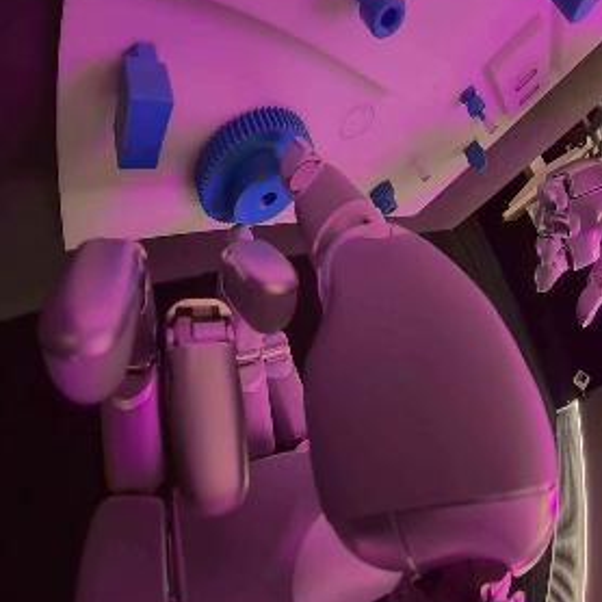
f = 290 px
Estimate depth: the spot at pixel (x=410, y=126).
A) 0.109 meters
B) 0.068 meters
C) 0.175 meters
C
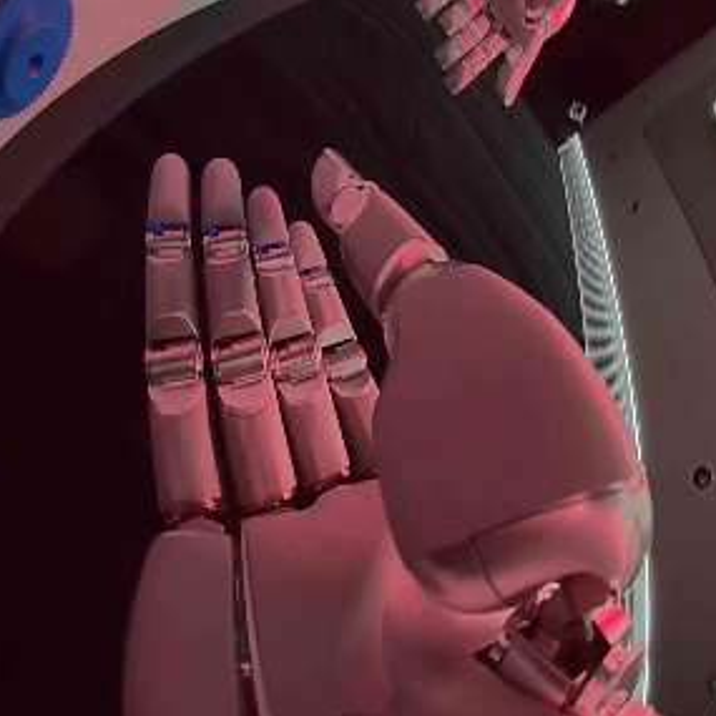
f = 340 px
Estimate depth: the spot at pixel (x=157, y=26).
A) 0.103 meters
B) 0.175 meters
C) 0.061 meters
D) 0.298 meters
B
